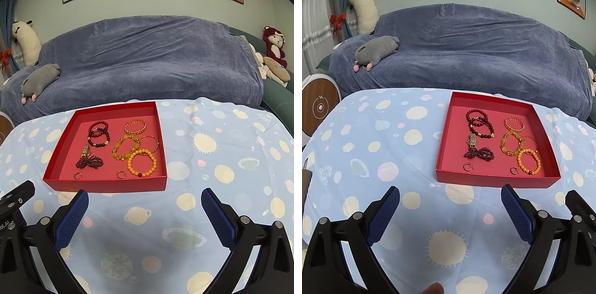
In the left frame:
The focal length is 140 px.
Question: In this picture, how far from the camera is the spot at (80, 71)? (in centimetres)
Answer: The picture puts the spot at (80, 71) at a depth of 105.0 cm.

Question: In this picture, how far from the camera is the light blue tablecloth at (223, 158)? (in centimetres)
Answer: The picture puts the light blue tablecloth at (223, 158) at a depth of 28.7 cm.

Question: In this picture, how far from the camera is the gold watch at (85, 152)? (in centimetres)
Answer: The picture puts the gold watch at (85, 152) at a depth of 30.7 cm.

Question: In this picture, how far from the camera is the shallow red box at (108, 185)? (in centimetres)
Answer: The picture puts the shallow red box at (108, 185) at a depth of 22.5 cm.

